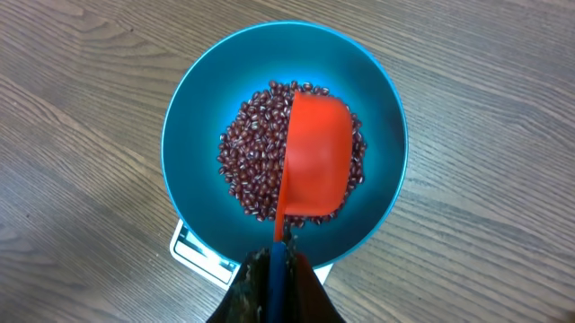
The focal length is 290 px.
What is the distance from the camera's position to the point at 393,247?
27.1 centimetres

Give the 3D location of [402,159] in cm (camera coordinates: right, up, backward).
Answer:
(7.1, 0.1, -17.5)

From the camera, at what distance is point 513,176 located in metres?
0.253

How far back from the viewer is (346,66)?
0.210m

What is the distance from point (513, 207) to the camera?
0.252 metres

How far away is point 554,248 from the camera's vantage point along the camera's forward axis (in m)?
0.244

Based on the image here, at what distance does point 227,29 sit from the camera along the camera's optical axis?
317 millimetres

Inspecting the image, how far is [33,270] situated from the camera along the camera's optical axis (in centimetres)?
35.2

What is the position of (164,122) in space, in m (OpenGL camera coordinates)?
(-0.086, 0.027, -0.208)

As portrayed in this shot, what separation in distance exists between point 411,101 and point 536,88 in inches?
4.09

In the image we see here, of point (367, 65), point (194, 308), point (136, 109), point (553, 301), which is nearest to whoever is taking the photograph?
point (367, 65)

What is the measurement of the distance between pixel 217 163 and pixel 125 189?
146 mm

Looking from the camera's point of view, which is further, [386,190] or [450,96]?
[450,96]

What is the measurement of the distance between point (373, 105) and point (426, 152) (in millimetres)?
95

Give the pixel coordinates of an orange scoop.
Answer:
[314,166]

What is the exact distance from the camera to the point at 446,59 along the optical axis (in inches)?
10.63

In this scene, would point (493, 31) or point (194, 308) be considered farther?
point (194, 308)

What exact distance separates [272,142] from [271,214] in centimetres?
6.1
